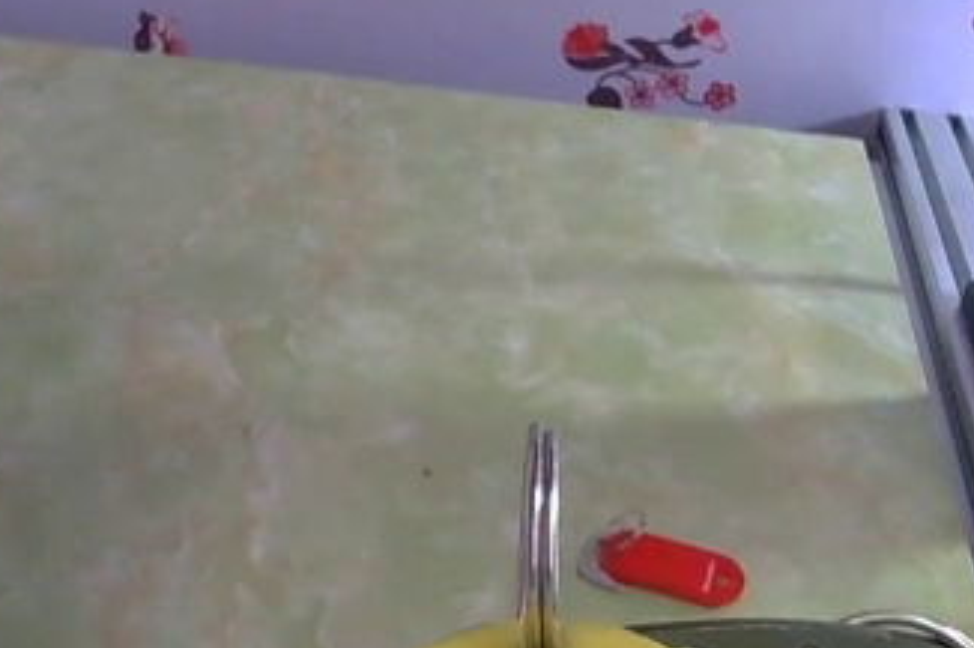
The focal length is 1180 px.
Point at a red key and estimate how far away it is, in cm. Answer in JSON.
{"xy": [637, 559], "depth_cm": 39.6}
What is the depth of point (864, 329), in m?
0.533
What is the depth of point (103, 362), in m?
0.473
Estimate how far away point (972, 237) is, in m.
0.616
